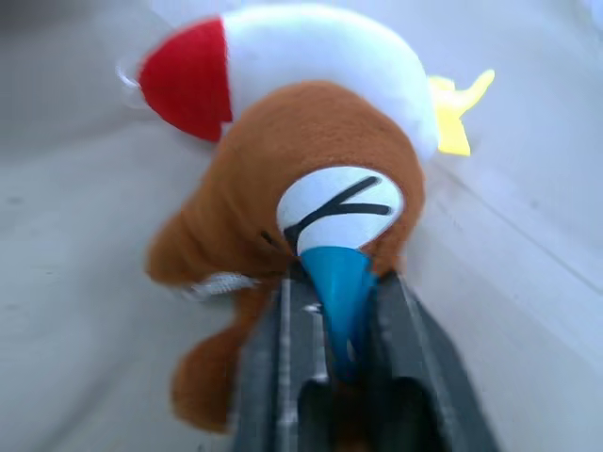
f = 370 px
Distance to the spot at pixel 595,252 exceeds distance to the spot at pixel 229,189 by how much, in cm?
7.5 centimeters
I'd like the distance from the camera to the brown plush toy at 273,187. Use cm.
8.3 centimeters
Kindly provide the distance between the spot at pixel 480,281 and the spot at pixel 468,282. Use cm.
0.5 centimeters
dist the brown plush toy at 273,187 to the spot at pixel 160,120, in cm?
10.4 centimeters
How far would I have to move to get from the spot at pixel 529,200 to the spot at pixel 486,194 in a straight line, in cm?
2.3 centimeters
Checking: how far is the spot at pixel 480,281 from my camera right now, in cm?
14.7 centimeters
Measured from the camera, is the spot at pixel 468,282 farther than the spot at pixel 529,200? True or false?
false
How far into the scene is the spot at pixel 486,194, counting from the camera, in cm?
17.3 centimeters
